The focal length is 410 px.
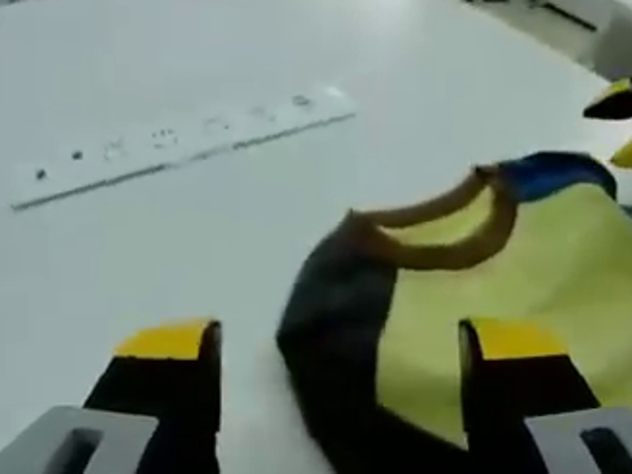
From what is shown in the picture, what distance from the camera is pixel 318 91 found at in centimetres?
36.1

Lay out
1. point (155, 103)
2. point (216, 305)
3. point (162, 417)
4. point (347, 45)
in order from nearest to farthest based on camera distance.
point (162, 417), point (216, 305), point (155, 103), point (347, 45)

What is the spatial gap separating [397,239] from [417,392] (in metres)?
0.10

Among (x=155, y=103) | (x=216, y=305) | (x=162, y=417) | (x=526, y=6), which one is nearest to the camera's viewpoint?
(x=162, y=417)

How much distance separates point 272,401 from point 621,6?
2.12 meters

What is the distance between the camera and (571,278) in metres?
0.22

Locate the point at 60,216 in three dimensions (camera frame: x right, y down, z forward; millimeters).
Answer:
(-168, -5, 233)

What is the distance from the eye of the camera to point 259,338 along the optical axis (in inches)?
7.86

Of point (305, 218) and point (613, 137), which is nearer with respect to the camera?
point (305, 218)

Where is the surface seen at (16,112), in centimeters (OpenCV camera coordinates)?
(-29.1, -10.1, 30.4)

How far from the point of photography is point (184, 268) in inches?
8.75

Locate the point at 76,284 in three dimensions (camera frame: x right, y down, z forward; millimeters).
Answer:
(-135, 33, 204)

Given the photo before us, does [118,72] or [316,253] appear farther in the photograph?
[118,72]

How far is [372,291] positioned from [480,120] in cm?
23.3

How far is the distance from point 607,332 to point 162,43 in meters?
0.49

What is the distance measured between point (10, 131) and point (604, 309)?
46.6cm

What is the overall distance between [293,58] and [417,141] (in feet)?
0.57

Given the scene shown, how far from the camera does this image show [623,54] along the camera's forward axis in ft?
4.71

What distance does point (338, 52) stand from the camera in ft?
1.39

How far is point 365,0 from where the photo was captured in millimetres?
568

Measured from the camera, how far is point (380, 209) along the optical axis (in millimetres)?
266

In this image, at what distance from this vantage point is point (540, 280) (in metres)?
0.22

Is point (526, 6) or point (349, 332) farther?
point (526, 6)
